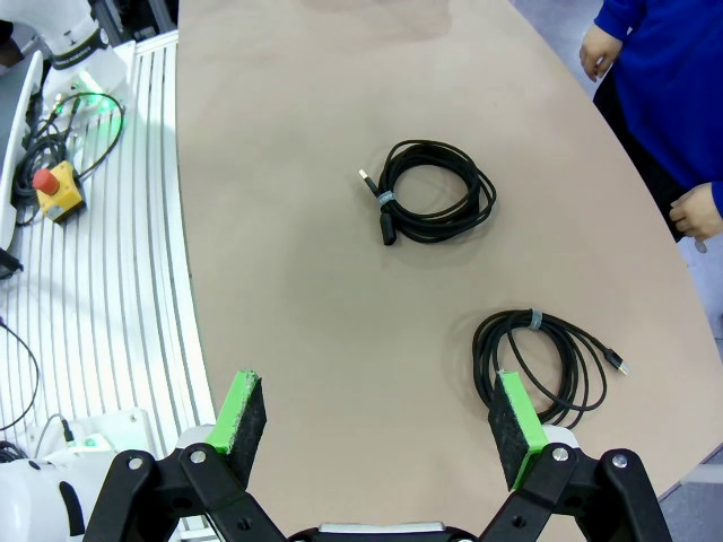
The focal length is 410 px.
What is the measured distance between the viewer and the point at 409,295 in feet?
1.349

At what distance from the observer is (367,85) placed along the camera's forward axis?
0.510 m

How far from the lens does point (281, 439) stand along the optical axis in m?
0.360

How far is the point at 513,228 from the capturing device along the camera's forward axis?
44.0 centimetres

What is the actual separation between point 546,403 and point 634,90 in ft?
2.020

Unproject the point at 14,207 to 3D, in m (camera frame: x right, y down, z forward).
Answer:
(-0.700, -0.145, 0.596)

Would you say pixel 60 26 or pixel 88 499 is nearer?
pixel 88 499

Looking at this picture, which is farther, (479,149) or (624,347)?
(479,149)

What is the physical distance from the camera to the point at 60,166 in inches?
22.07

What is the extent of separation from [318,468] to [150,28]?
90.65 inches

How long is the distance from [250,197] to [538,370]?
364mm

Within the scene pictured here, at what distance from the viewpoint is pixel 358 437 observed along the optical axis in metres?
0.362

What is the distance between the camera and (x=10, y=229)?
56.3 cm

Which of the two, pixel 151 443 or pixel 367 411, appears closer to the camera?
pixel 367 411

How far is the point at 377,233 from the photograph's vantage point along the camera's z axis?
43.3 centimetres

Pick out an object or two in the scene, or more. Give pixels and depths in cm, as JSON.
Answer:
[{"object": "red stop button", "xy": [52, 188], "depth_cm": 53.6}]

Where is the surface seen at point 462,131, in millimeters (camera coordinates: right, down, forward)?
(126, -187, 486)

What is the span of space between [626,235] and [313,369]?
1.348ft
